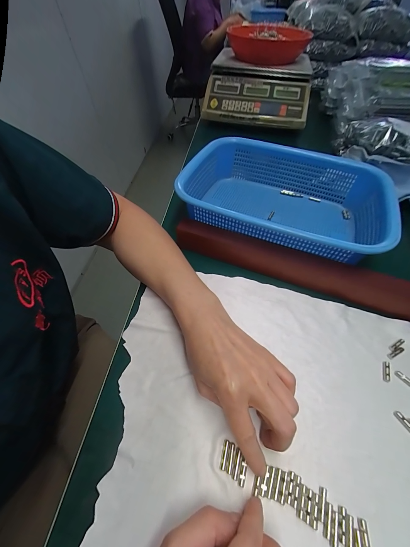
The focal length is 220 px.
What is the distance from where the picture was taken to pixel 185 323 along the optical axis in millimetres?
218

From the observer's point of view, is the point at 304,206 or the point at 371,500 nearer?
the point at 371,500

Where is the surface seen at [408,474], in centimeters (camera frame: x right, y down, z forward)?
(16.9, 16.7, 18.3)

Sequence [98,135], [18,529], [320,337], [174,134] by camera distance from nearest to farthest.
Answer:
[320,337], [18,529], [98,135], [174,134]

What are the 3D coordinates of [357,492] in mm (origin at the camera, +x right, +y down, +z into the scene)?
(121, 174, 175)

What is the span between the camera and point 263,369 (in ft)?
0.59

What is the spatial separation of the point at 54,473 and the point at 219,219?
402mm

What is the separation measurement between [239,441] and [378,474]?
12.5cm

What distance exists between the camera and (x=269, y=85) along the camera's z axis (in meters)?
0.53

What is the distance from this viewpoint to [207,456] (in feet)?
0.62

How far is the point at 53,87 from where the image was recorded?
1.16 m

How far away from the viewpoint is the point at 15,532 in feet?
0.91

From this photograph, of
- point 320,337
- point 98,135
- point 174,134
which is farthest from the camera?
point 174,134

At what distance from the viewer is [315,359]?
0.779ft

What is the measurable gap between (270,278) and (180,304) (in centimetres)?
14.0

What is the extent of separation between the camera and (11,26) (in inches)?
39.17

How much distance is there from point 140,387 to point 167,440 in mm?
53

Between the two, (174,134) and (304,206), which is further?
(174,134)

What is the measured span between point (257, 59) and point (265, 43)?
0.144ft

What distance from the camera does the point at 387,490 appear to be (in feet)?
0.58

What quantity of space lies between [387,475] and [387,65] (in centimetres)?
73.0

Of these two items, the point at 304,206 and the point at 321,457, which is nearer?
the point at 321,457

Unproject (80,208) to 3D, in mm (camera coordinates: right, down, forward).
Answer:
(-135, -71, 239)
